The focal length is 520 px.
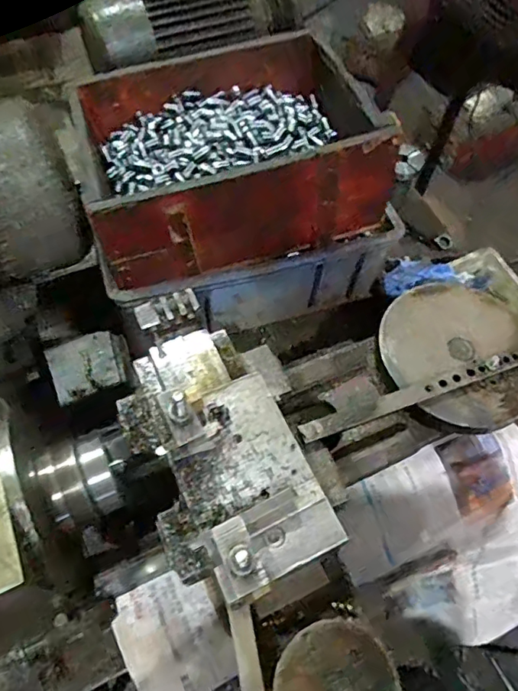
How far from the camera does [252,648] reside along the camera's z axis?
416mm

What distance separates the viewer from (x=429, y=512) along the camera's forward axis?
0.649 metres

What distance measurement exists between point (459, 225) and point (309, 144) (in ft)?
5.512

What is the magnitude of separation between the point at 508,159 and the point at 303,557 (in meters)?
1.969

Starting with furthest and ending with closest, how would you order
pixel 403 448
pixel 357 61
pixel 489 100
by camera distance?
pixel 357 61, pixel 489 100, pixel 403 448

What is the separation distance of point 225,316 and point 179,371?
7.65 inches

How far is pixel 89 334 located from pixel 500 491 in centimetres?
79.8

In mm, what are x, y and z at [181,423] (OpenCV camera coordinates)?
(-66, 66, 439)

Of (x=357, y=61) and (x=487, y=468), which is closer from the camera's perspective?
(x=487, y=468)

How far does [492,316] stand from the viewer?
0.625m

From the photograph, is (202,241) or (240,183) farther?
(202,241)

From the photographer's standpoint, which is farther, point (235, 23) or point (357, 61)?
point (357, 61)

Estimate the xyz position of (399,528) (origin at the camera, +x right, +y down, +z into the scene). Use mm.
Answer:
(172, 225, 638)

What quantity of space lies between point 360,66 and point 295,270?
221.7 centimetres

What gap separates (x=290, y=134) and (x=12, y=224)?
356 millimetres

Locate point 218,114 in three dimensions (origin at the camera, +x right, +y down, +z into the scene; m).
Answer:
(-0.052, -0.300, 0.674)

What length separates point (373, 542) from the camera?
2.074ft

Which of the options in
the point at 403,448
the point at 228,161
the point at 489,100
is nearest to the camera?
the point at 403,448

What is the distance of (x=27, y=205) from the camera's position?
21.83 inches

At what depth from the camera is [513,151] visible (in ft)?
6.384

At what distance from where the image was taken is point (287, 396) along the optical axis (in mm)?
603

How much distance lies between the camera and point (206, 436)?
17.94 inches

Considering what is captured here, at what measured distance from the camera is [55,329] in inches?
40.67
